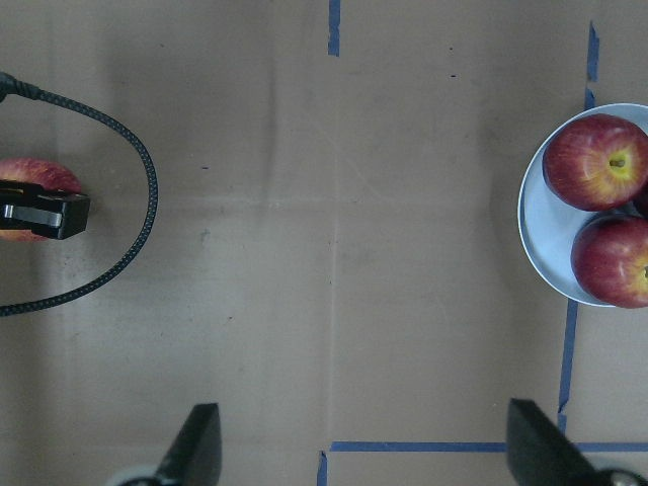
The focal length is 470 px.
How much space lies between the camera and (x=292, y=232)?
1.424 feet

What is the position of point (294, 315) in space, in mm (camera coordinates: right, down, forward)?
(-34, 72, 444)

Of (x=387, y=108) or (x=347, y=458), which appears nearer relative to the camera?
(x=387, y=108)

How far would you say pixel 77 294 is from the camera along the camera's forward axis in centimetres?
43.3

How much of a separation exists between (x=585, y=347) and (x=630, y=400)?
0.244 ft

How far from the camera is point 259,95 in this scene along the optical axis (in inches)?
16.49

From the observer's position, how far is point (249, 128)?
1.384 feet

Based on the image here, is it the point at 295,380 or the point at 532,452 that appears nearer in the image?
the point at 532,452

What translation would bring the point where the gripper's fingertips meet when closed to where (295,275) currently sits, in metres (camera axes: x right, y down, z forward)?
(-0.044, -0.026, 0.279)

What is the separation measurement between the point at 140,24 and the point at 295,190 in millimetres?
198

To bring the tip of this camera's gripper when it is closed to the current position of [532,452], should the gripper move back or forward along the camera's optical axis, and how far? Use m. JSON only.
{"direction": "back", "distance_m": 0.032}

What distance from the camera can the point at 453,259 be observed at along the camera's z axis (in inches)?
17.37

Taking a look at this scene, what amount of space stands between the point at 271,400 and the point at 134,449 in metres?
0.14

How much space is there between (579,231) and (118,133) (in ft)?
1.41

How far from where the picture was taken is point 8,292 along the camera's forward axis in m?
0.43

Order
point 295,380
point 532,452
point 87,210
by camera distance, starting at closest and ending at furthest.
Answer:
1. point 532,452
2. point 87,210
3. point 295,380

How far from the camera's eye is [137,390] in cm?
44.8

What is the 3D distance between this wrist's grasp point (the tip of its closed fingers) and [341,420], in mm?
320

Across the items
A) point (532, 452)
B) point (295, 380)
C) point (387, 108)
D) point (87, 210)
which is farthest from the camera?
point (295, 380)

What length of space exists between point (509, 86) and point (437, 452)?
357 mm

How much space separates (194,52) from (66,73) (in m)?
0.12

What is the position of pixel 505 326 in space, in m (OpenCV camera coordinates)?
(0.169, 0.084, 0.451)

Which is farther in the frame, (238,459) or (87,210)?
(238,459)

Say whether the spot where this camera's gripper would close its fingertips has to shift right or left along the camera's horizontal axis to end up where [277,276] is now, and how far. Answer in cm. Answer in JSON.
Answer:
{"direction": "left", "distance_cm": 6.0}

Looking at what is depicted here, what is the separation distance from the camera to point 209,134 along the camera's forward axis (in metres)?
0.42

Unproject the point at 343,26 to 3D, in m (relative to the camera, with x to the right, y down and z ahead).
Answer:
(0.012, -0.189, 0.414)

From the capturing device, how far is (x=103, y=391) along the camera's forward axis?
44.8cm
